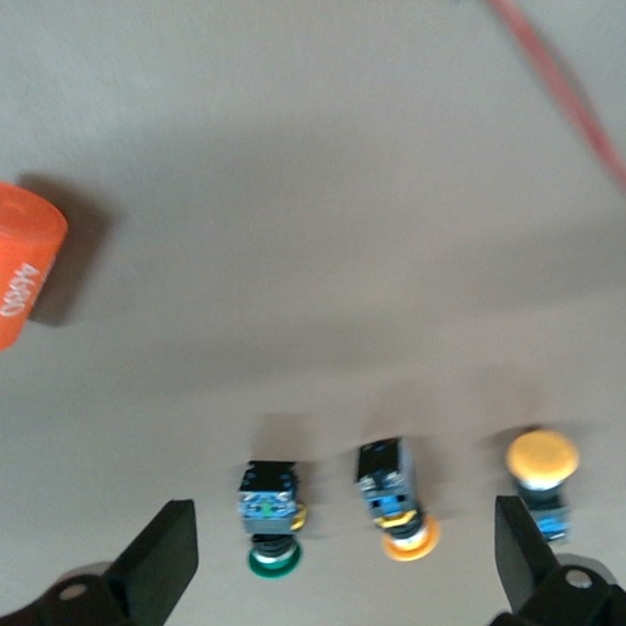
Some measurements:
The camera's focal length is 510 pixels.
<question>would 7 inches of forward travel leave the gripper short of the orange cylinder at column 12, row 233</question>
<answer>nope</answer>
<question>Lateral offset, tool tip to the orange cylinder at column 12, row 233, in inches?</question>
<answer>left 6.4</answer>
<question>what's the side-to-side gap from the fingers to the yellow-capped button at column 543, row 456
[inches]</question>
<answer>right 4.3</answer>
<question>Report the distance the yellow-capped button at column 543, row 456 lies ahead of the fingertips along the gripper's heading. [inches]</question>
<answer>5.6</answer>
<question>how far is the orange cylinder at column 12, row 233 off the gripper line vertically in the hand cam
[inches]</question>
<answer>up 3.8</answer>
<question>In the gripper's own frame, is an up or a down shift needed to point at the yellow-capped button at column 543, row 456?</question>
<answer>down</answer>
